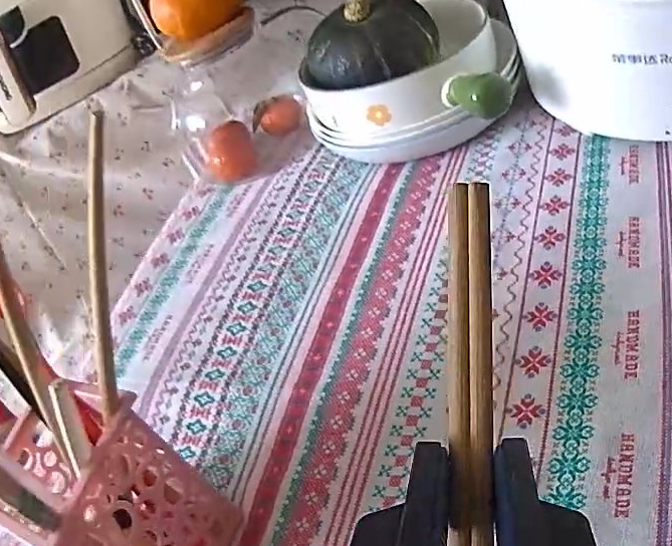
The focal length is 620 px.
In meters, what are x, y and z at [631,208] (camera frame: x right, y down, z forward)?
(0.169, -0.039, 0.329)

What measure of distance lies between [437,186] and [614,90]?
0.446 ft

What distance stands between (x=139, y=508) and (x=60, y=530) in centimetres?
4.4

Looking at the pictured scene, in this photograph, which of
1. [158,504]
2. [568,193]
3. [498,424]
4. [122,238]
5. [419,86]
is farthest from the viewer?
[122,238]

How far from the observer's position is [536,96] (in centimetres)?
40.9

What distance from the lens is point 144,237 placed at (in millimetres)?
754

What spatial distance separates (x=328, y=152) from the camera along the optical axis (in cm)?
50.7

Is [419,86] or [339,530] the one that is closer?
[339,530]

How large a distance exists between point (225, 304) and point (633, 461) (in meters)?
0.277

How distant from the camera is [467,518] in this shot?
10.8 cm

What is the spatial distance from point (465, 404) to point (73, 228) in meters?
0.710

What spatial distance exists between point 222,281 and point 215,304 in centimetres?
2.4

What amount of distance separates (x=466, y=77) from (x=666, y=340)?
0.208 m

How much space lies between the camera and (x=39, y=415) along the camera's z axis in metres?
0.265

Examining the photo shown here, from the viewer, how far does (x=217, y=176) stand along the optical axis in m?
0.528

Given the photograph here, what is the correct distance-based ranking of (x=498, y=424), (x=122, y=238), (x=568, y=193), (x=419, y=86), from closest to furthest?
(x=498, y=424)
(x=568, y=193)
(x=419, y=86)
(x=122, y=238)

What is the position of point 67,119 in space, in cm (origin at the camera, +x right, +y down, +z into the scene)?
(-31.6, -17.4, 65.3)

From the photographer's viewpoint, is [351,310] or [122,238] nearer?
[351,310]

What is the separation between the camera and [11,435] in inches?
10.12

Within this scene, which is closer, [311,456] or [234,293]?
[311,456]

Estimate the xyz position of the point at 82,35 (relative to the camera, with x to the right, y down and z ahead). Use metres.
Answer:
(-0.295, -0.261, 0.619)

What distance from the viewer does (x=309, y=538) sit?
10.61 inches

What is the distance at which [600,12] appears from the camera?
299 millimetres
